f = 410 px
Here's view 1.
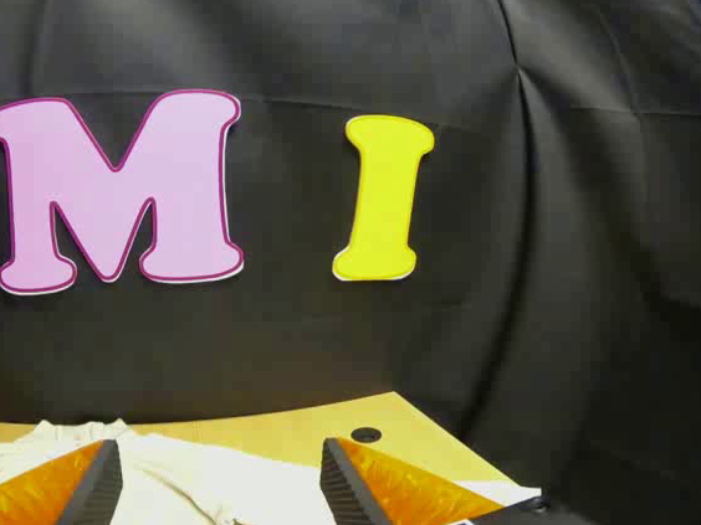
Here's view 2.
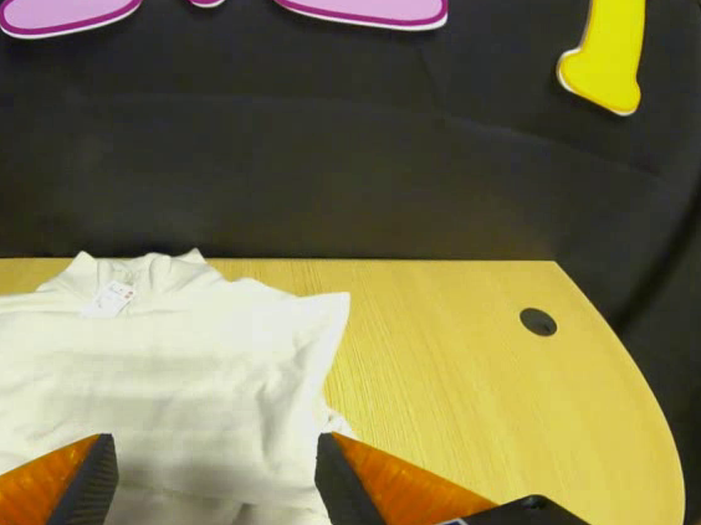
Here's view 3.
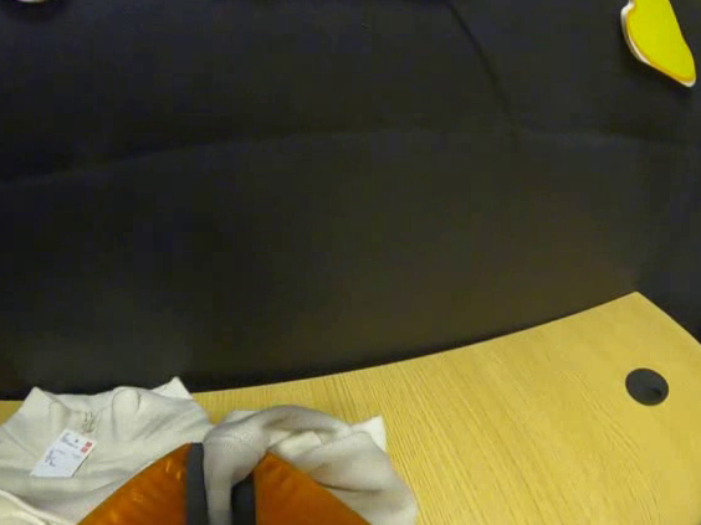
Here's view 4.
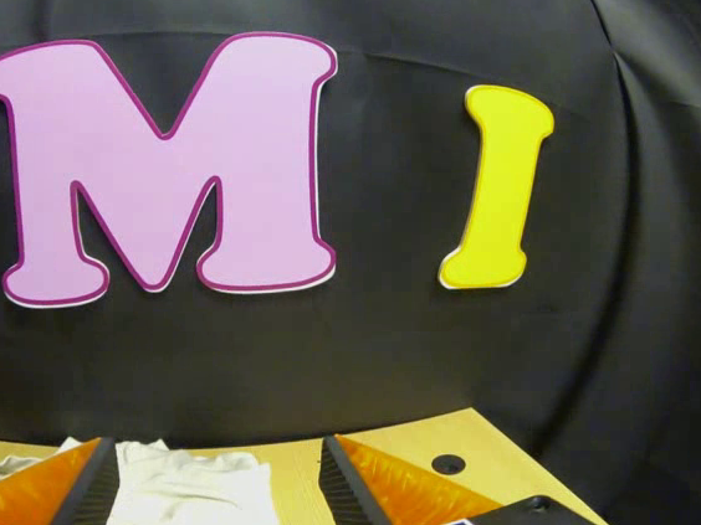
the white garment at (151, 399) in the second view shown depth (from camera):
277 mm
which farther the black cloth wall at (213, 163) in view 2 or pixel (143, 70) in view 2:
The black cloth wall at (213, 163) in view 2
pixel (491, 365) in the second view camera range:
392 mm
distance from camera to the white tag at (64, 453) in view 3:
218 mm
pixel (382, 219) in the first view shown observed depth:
648 mm
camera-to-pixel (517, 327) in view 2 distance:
449 mm
